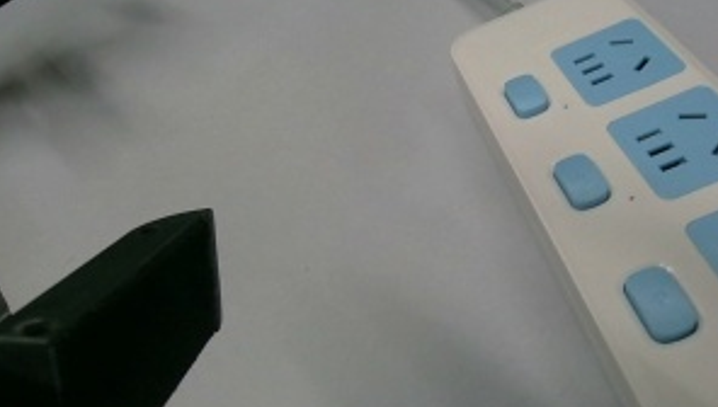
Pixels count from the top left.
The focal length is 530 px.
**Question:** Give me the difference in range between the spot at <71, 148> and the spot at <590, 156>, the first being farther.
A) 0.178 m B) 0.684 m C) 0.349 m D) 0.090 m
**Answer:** A) 0.178 m

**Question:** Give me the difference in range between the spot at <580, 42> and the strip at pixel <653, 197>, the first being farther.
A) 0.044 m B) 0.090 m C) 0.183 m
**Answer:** A) 0.044 m

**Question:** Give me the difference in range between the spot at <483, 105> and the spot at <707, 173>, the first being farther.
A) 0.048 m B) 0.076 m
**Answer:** A) 0.048 m

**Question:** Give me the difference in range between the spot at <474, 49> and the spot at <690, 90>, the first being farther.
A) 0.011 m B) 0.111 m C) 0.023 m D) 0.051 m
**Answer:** D) 0.051 m

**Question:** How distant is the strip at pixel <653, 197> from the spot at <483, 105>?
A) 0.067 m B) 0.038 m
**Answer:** A) 0.067 m

